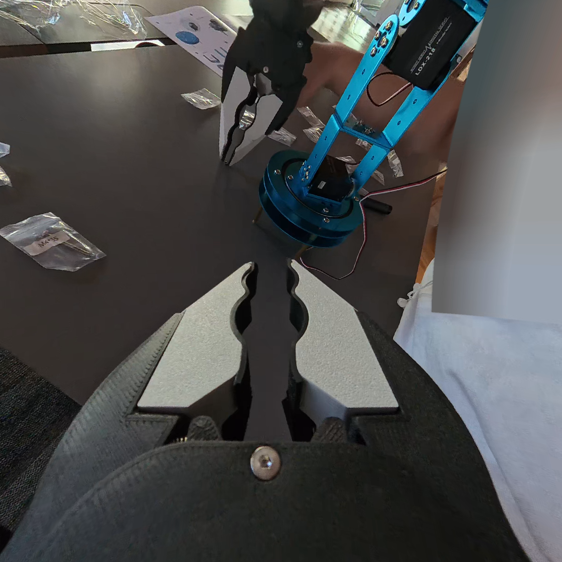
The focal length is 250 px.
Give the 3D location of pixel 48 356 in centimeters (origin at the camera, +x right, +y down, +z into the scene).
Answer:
(-16.3, 5.3, 17.1)

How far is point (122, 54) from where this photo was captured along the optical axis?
0.381 meters

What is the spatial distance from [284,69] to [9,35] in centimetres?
34.1

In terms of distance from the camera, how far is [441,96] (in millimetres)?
387

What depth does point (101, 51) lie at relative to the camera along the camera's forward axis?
0.365 m

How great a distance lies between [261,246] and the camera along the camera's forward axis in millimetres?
307

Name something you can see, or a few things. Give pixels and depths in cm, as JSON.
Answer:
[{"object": "dark table", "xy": [118, 131], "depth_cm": 30.3}]

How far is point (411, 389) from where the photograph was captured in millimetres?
68

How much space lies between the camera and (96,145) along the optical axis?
27.9 centimetres

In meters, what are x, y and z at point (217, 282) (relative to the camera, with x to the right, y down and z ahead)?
(-0.066, 0.002, 0.256)

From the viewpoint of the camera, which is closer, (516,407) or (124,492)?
(124,492)

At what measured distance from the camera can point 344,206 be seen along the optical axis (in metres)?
0.280

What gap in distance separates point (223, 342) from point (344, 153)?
542 millimetres

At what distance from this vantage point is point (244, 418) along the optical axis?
20.3cm

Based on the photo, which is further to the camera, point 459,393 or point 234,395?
point 459,393

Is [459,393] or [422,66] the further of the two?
[459,393]

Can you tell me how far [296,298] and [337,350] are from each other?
1.17 inches

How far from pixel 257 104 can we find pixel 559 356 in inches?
14.95
